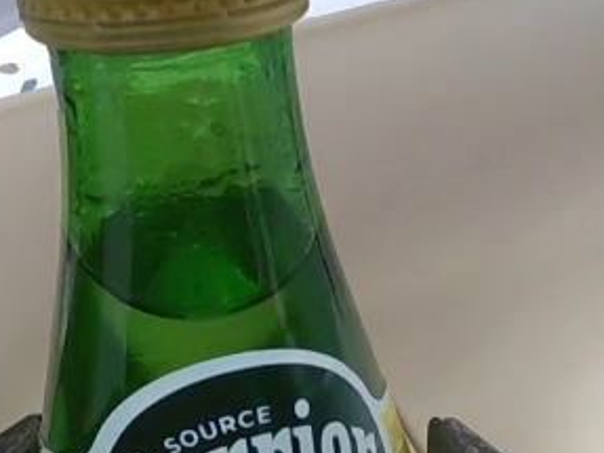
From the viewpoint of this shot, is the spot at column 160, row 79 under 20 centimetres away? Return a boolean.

True

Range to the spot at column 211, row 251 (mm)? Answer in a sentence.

The spot at column 211, row 251 is at a depth of 85 millimetres.

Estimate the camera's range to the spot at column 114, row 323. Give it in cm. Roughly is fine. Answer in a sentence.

Seen from the camera, the spot at column 114, row 323 lies at a depth of 9 centimetres.

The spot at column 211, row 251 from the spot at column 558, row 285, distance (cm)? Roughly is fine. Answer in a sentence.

The estimated distance from the spot at column 558, row 285 to the spot at column 211, row 251 is 21 centimetres.

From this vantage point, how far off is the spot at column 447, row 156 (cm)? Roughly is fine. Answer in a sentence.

Along the camera's viewing axis, the spot at column 447, row 156 is 31 centimetres out.

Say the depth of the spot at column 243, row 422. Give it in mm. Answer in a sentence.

The distance from the camera to the spot at column 243, row 422 is 85 millimetres.

